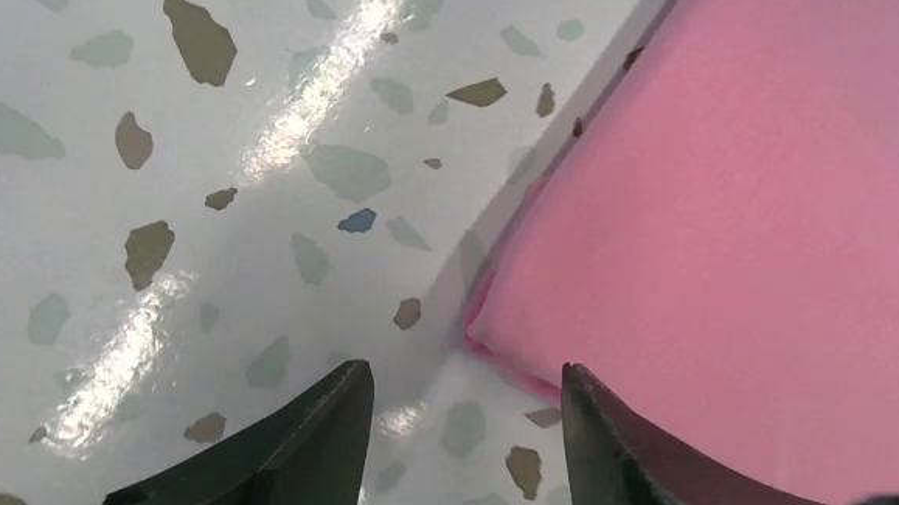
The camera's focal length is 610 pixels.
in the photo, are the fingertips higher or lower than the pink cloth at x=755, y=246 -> lower
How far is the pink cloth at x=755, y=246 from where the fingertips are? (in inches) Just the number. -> 4.6
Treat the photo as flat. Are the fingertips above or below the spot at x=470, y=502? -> above
